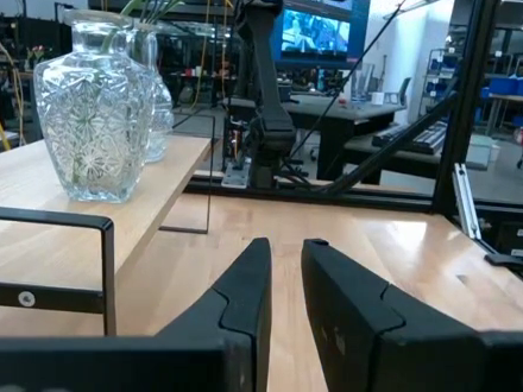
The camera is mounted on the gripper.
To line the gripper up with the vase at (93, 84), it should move 10.9 cm to the left and 3.0 cm up.
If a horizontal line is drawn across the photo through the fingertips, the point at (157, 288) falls below it.
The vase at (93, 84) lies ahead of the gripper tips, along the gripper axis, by 15.4 cm.
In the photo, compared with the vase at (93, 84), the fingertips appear lower.
